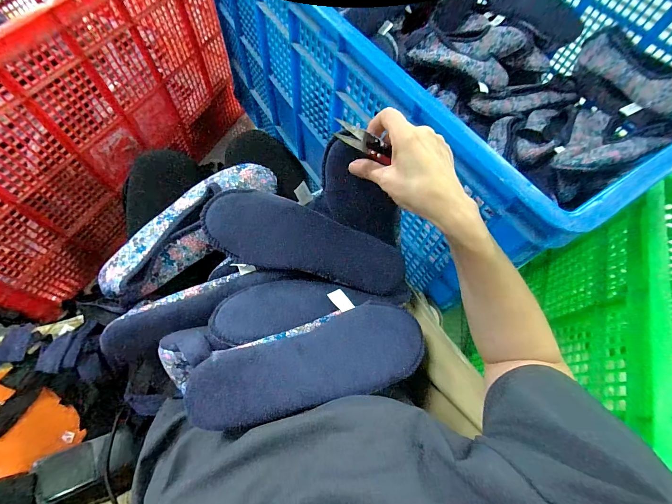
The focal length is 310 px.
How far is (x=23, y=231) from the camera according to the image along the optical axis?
672 millimetres

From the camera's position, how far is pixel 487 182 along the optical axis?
33.5 cm

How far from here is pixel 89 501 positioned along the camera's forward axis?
0.38 meters

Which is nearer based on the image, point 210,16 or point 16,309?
point 16,309

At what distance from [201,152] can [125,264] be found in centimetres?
82.5

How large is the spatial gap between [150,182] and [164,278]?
653mm

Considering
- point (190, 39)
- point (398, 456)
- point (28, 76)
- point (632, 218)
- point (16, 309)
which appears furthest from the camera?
point (190, 39)

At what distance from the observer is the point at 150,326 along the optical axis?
36.7cm

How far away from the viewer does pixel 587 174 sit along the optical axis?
0.61m

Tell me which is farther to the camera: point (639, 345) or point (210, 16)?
point (210, 16)

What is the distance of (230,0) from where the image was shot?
2.394 ft

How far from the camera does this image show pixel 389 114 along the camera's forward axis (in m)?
0.30

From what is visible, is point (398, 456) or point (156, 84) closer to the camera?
point (398, 456)

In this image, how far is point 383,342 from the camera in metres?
0.35

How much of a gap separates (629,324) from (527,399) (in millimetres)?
276

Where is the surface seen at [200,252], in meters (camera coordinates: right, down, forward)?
(-0.181, 0.000, 0.410)

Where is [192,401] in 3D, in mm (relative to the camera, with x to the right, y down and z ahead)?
(-119, 125, 255)

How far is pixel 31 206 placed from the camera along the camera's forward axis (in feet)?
2.17

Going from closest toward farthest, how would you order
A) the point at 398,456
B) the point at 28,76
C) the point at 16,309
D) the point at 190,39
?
the point at 398,456, the point at 28,76, the point at 16,309, the point at 190,39

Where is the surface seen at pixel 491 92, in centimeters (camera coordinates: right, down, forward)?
(39.1, -40.0, 77.1)

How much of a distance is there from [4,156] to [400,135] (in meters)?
0.76

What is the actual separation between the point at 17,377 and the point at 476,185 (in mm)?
614

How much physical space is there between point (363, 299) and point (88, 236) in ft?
2.69
